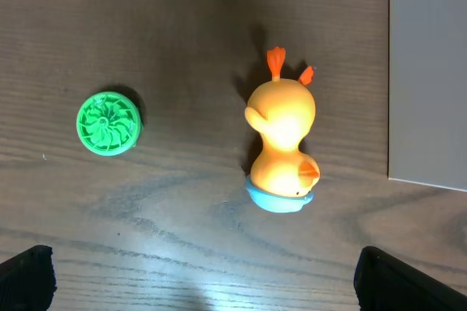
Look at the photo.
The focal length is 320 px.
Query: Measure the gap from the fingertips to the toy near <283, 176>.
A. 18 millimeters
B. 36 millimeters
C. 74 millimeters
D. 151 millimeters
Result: D.
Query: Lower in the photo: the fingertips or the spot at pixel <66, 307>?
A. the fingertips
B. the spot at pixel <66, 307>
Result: B.
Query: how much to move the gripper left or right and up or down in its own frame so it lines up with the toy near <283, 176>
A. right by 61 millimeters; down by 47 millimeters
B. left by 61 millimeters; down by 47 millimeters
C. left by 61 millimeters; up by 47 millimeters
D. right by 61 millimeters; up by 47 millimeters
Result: A.
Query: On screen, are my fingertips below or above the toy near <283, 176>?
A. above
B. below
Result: B.
